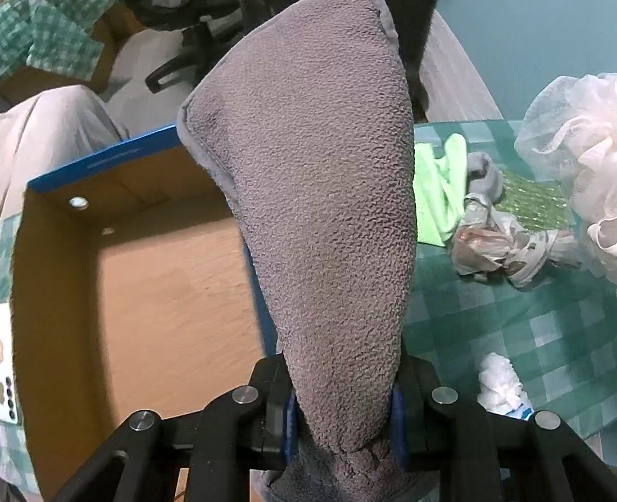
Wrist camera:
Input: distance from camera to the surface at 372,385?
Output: 3.2 inches
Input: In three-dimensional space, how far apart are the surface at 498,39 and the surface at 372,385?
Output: 33.7 inches
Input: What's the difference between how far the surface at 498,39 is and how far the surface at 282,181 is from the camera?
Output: 20.5 inches
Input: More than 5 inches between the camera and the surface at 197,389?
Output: Yes
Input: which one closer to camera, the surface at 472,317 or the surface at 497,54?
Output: The surface at 472,317
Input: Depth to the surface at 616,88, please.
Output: 3.7 inches
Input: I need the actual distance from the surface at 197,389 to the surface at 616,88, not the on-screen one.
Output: 14.7 inches
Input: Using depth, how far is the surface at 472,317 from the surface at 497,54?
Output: 27.3 inches
